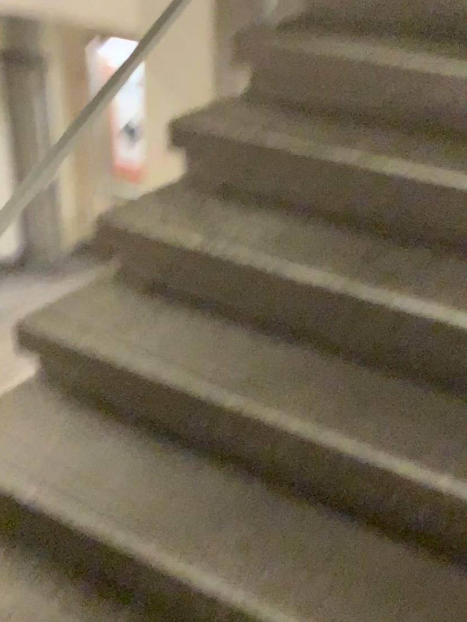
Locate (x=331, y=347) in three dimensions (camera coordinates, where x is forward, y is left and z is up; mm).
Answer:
(1840, -201, -74)

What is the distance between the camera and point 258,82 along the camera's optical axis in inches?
99.6

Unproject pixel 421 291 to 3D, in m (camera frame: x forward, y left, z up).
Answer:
(1.81, -0.38, 0.04)

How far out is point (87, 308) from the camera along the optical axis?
2077 mm

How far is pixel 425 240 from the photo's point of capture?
1.95m

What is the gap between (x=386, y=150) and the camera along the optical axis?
2.08 meters

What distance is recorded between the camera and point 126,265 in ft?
6.96

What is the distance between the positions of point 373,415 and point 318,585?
34cm

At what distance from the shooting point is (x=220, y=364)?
184cm

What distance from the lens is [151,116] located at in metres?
3.75

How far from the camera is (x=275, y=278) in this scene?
1926mm

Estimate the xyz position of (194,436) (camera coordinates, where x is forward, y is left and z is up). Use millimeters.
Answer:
(1796, 77, -250)

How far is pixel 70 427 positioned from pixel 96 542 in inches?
12.7

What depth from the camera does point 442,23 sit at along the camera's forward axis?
230 centimetres
